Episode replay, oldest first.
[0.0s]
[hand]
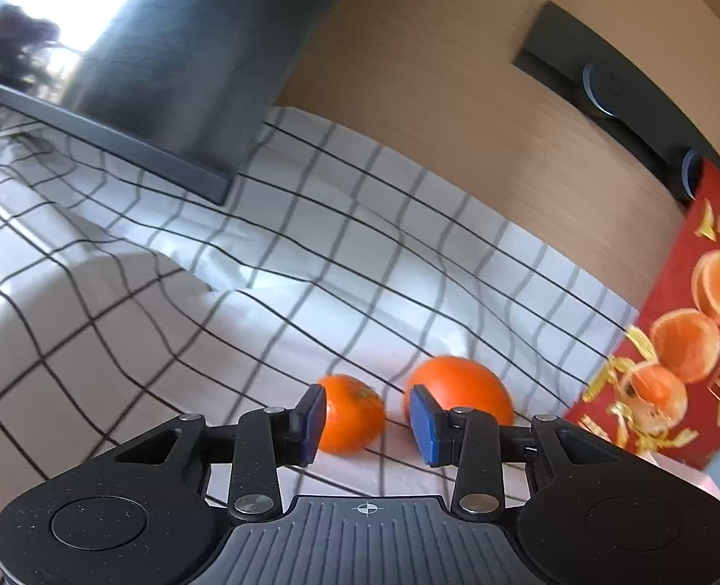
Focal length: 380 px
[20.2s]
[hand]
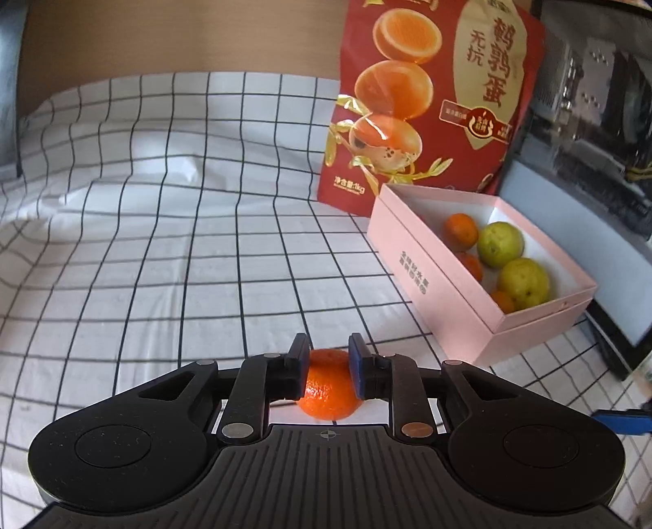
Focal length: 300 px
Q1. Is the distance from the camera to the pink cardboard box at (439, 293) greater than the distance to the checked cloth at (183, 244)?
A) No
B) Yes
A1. A)

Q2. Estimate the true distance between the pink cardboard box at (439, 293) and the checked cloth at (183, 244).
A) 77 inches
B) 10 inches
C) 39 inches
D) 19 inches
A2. B)

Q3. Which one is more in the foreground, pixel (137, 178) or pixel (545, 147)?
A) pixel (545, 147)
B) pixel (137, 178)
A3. B)

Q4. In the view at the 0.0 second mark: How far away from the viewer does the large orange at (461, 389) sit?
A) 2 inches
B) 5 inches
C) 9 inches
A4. C)

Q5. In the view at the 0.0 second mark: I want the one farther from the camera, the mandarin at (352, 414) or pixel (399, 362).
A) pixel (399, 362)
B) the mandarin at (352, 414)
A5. A)

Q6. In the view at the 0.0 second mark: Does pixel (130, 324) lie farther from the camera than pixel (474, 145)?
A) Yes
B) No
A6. B)

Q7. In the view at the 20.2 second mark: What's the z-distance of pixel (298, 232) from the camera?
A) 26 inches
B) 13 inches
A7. B)

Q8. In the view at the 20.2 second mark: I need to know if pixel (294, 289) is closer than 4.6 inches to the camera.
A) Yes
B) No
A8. B)

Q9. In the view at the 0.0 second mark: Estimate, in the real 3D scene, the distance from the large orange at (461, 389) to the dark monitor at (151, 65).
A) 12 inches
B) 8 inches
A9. A)

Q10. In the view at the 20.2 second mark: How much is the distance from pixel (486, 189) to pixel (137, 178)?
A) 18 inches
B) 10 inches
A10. A)

